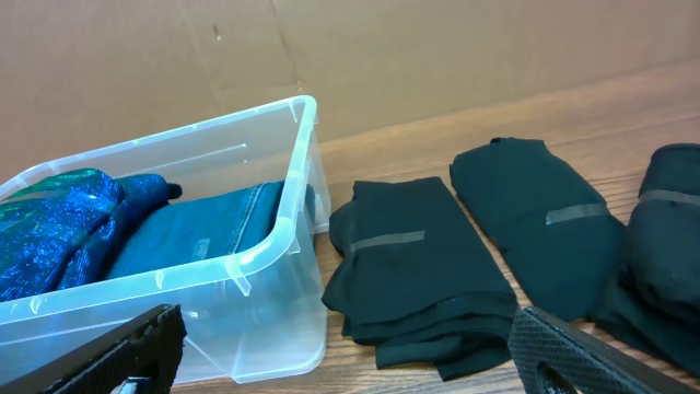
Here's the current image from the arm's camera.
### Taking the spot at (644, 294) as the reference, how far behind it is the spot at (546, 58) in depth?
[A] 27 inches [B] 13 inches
B

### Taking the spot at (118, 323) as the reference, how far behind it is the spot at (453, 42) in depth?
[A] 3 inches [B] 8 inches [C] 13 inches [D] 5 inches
C

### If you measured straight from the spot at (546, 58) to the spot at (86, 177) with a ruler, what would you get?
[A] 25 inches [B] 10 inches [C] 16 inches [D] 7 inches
A

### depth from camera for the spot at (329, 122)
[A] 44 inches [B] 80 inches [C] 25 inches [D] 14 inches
C

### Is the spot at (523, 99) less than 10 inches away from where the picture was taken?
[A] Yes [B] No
B

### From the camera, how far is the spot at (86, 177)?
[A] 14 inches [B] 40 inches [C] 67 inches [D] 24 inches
A

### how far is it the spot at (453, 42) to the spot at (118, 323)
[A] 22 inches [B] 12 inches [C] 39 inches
A

